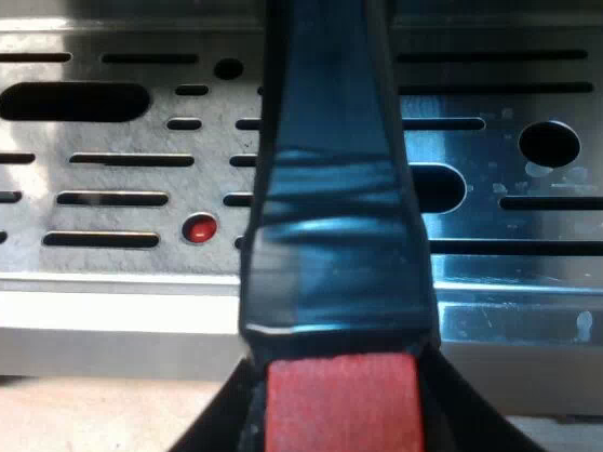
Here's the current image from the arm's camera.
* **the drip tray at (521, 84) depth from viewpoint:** 0.227m
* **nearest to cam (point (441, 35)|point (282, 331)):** point (282, 331)
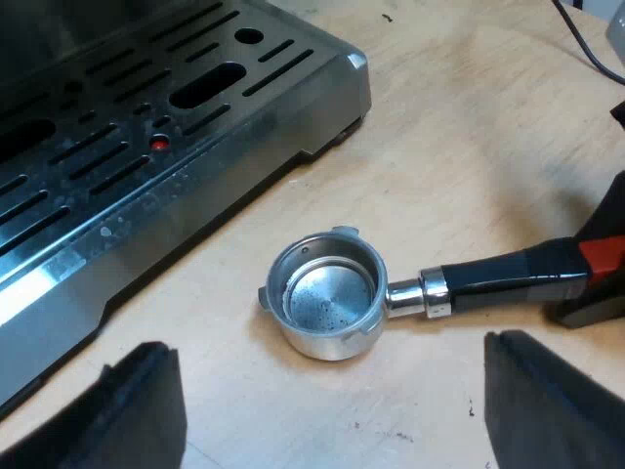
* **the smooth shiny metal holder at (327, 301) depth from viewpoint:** 0.310m
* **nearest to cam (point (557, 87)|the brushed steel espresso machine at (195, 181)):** the brushed steel espresso machine at (195, 181)
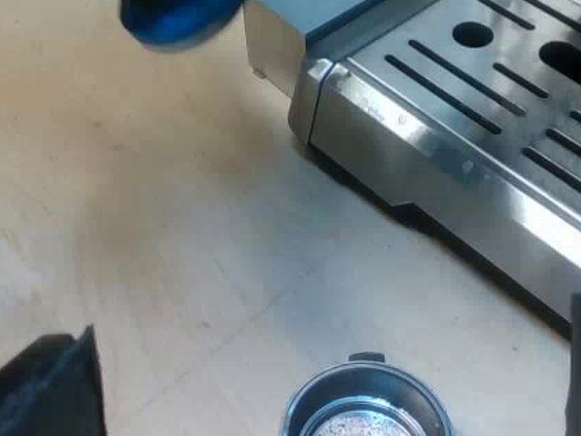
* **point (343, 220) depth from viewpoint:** 0.396m
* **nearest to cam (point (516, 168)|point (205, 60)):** point (516, 168)
